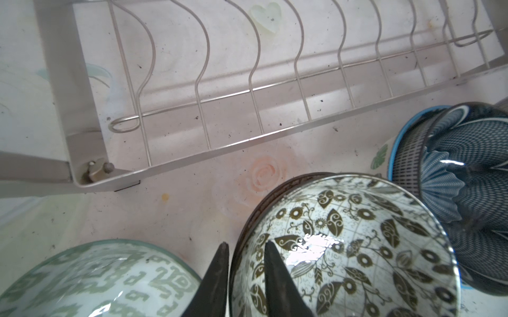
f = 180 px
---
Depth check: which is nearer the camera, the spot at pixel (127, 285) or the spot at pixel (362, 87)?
spot at pixel (127, 285)
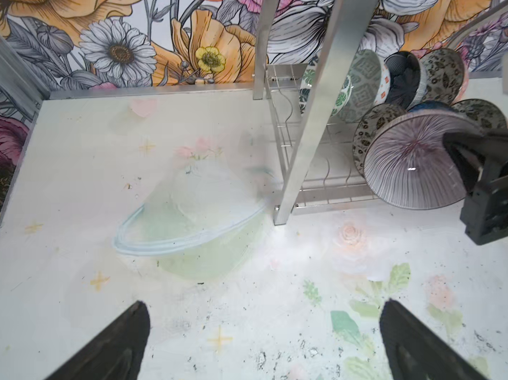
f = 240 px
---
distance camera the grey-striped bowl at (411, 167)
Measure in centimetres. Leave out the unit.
27.5
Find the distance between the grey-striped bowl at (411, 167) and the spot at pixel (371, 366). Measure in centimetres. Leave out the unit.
25.0
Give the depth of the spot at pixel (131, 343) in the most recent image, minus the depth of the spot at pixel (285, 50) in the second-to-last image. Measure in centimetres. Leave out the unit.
-9.9
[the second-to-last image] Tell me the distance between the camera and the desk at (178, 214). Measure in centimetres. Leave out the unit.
14.8
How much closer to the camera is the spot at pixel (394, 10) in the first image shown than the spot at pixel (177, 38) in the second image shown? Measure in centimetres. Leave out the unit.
24.1
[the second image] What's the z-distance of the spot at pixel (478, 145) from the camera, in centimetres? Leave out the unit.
19.4
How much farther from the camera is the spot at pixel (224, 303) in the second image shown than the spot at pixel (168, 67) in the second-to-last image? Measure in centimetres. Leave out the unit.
18.2
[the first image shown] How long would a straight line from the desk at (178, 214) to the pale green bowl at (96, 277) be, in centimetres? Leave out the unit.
6.0
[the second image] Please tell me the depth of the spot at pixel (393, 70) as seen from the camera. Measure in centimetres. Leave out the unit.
44.6
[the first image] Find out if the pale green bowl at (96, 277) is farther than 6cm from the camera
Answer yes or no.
Yes.
